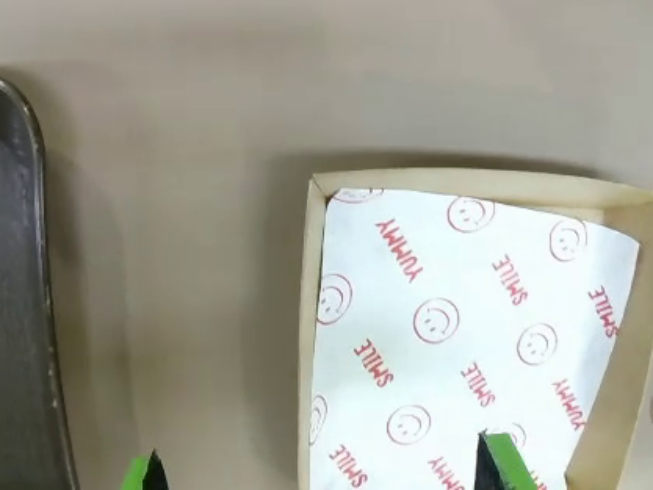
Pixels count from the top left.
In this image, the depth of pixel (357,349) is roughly 0.206 meters.
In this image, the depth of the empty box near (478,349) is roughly 0.211 meters.
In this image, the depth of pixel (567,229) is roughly 0.206 meters.
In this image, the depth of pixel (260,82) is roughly 0.186 meters.
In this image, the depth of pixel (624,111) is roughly 0.203 meters.
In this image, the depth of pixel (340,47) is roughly 0.187 meters.
